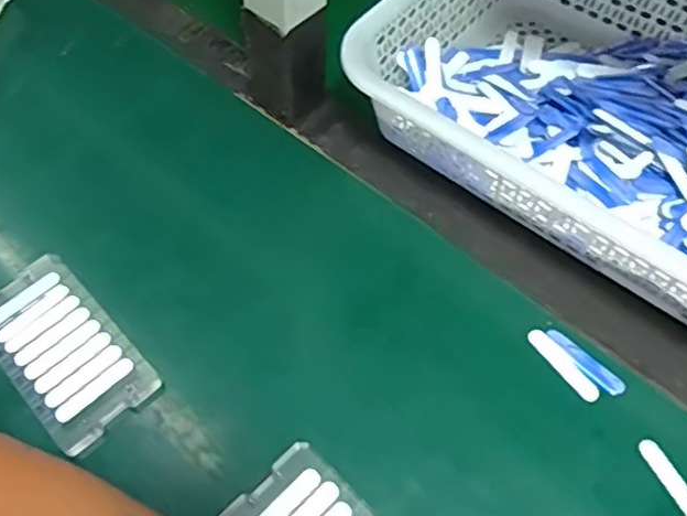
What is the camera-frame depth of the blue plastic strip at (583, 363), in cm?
42.7
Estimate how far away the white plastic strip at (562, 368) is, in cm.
42.5
